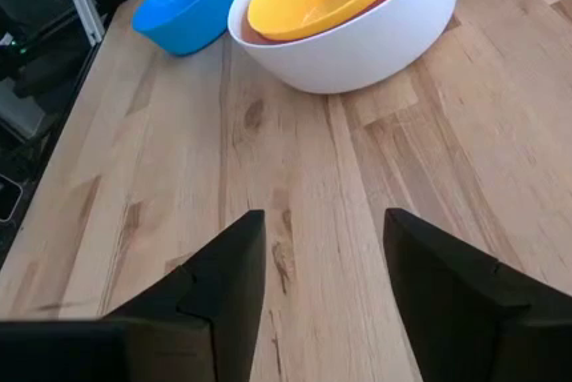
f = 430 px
- Q: how far are the fingertips from the white bowl at pixel (390,37)?
- About 16.3 centimetres.
